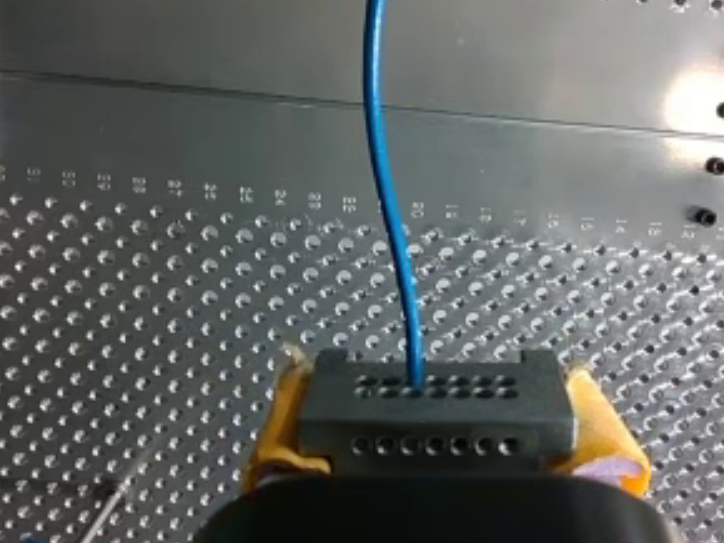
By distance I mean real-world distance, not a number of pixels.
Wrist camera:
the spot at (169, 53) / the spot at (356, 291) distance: 0.17 m
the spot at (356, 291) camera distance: 0.46 m
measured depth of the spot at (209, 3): 0.42 m
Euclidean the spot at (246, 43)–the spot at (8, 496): 0.34 m
